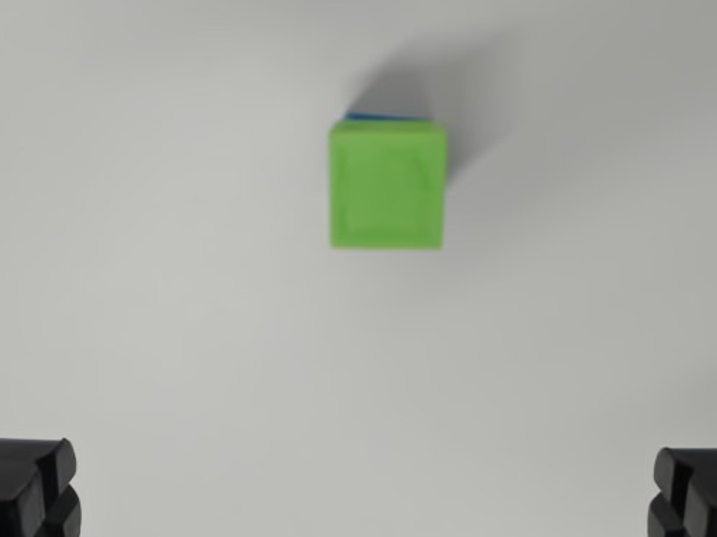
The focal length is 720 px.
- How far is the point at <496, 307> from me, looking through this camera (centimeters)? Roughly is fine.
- 46 cm.
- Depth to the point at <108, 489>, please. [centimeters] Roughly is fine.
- 51 cm.
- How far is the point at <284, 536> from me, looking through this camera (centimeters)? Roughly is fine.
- 52 cm.
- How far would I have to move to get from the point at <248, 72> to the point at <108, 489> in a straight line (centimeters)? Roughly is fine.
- 30 cm.
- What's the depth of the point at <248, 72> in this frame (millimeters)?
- 425 mm.
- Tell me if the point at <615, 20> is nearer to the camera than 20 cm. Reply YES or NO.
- NO.
